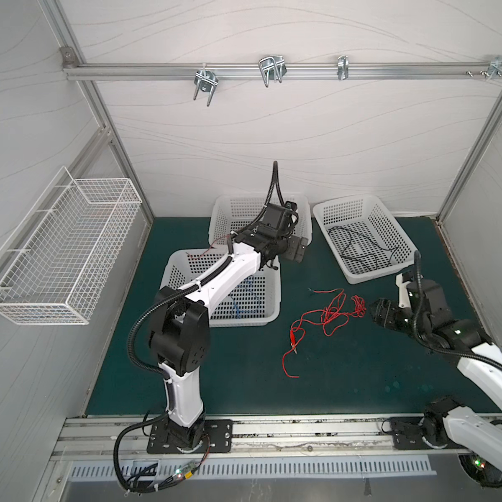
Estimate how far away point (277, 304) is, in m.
0.88
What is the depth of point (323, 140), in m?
1.00
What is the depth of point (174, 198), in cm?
118.1
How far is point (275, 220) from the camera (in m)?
0.70
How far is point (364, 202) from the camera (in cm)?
119.5
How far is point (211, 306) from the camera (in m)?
0.52
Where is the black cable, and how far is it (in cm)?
(359, 247), 114.3 cm
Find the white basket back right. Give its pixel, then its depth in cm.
(361, 239), 117.1 cm
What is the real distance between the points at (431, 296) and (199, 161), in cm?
84.5
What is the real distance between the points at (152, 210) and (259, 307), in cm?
63.1
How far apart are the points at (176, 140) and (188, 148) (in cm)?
4.5
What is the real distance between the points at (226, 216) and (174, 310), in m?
0.71
